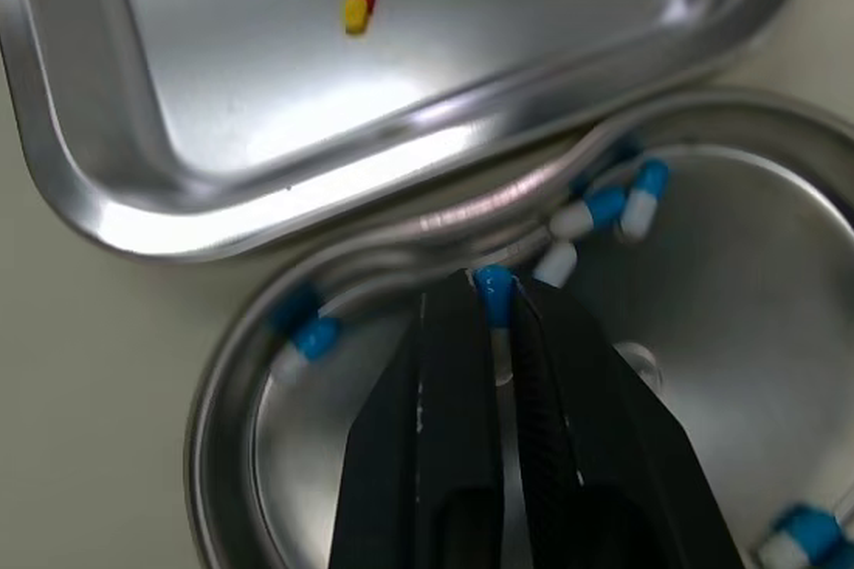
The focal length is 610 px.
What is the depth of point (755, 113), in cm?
14.5
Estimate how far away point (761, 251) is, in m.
0.153
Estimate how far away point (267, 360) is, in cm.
14.5
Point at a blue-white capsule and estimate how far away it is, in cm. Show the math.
Position in the image: (653, 177)
Opposite edges: (628, 241), (658, 161)
Span in the image = sqrt((658 - 628)^2 + (241 - 161)^2) = 85 px
True span ≈ 2.2 cm
Depth = focal length * true span / span in the image = 610 * 2.2 / 85 = 15.8 cm
